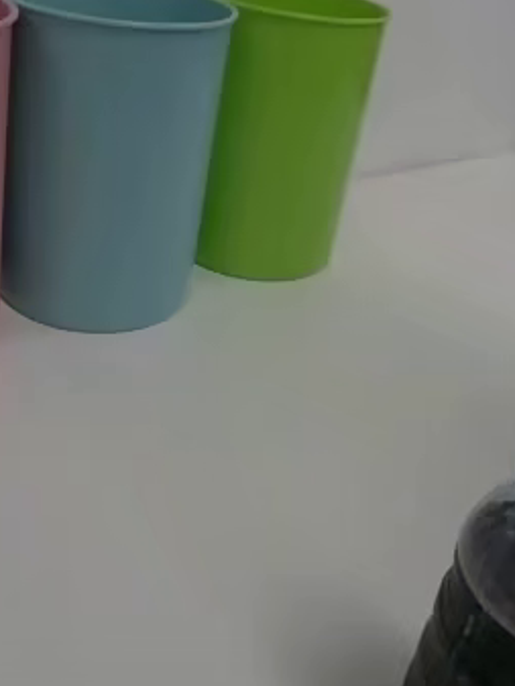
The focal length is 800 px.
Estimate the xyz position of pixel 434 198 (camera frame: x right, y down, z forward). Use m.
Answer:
(0.199, -0.163, 0.891)

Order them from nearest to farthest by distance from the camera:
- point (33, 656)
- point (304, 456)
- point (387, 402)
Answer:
point (33, 656)
point (304, 456)
point (387, 402)

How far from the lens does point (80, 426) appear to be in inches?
19.13

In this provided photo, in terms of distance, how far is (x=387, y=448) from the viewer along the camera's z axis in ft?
1.689

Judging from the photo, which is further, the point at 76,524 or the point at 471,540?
the point at 76,524

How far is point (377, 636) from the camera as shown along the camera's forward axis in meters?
0.399

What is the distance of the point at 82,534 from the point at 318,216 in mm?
340

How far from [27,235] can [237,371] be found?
0.563 ft

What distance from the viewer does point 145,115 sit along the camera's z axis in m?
0.486

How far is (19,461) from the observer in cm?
45.5

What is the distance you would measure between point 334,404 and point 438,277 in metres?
0.233

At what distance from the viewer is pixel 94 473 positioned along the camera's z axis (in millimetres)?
456

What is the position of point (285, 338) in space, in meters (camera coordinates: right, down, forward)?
(0.021, -0.004, 0.604)

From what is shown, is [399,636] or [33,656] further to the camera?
[399,636]

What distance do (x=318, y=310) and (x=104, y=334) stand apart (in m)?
0.176

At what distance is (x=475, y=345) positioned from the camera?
2.089 ft

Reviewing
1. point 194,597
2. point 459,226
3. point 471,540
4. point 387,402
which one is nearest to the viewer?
point 471,540

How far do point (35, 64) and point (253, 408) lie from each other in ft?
0.841

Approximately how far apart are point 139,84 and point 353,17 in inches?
10.76

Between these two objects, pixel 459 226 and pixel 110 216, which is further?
pixel 459 226

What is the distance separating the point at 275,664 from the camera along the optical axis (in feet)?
1.236

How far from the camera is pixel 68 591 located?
390 millimetres

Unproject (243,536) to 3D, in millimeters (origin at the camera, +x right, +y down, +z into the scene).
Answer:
(-8, 100, 437)
